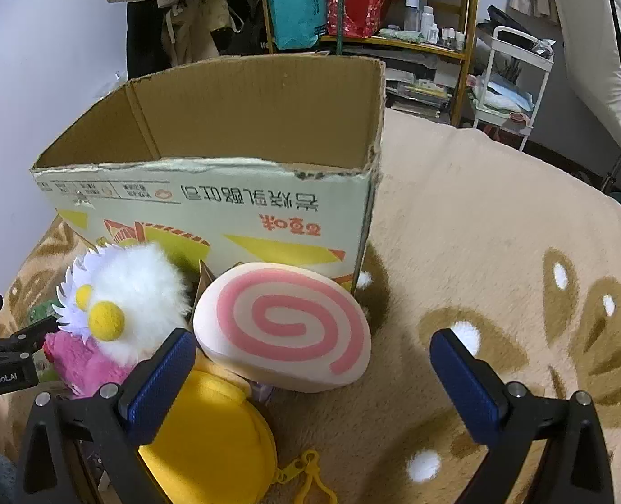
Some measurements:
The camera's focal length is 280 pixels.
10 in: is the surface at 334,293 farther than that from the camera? No
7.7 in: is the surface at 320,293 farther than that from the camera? No
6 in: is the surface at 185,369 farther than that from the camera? No
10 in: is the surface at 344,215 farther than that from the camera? No
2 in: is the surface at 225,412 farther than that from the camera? Yes
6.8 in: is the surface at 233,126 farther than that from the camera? Yes
